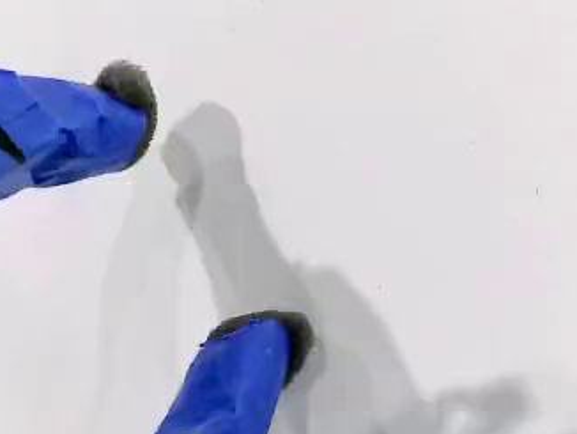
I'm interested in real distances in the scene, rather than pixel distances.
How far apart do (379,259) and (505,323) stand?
0.024 meters

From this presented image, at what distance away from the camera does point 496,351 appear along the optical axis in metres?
0.128

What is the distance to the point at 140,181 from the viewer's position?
0.164 m

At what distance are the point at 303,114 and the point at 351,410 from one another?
0.177 ft

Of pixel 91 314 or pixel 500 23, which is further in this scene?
pixel 91 314

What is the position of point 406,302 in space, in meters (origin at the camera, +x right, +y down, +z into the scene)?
(0.020, 0.015, 0.136)

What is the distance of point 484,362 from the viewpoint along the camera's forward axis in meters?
0.130

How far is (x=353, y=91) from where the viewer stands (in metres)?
0.137

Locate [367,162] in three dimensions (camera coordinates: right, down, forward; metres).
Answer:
(0.014, -0.009, 0.137)

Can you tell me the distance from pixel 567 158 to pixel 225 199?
2.52 inches

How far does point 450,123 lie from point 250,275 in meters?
0.048

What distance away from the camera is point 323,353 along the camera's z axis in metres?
0.145

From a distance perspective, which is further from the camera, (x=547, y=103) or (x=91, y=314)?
(x=91, y=314)

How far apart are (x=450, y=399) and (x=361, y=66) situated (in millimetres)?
58

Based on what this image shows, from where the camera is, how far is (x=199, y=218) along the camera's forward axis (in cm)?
15.7

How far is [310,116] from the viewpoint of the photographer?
0.464ft

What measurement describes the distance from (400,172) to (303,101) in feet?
0.073

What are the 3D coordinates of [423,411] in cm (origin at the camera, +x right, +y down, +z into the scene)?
(2.3, 3.4, 13.6)

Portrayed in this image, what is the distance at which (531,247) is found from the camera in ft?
0.406

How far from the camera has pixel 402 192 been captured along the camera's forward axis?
0.134 meters
